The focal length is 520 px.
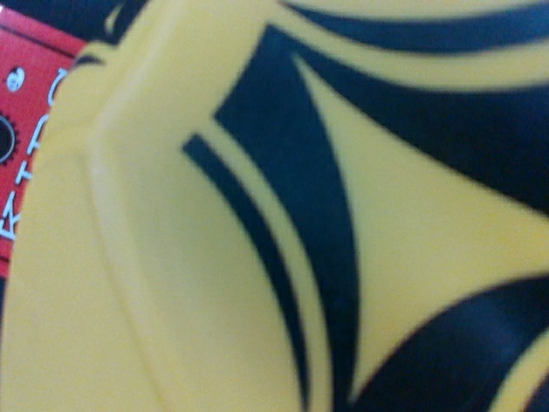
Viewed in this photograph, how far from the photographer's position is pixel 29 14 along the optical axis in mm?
219

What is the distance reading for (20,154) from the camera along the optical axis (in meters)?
0.221

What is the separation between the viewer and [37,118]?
0.720 ft

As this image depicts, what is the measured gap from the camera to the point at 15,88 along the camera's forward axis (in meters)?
0.219

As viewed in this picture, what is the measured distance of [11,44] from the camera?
0.219 metres

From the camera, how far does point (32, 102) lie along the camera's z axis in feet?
0.719

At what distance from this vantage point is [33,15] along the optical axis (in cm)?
21.9

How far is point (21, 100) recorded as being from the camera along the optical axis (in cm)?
21.9
